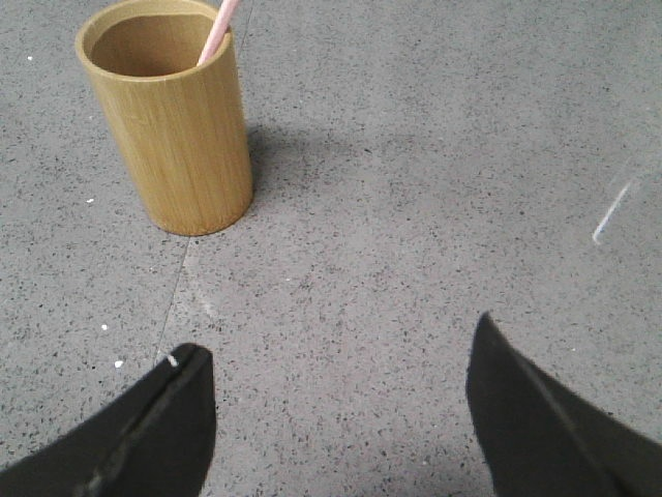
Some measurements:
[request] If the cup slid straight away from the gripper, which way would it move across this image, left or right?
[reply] left
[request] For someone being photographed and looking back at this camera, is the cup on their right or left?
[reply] right
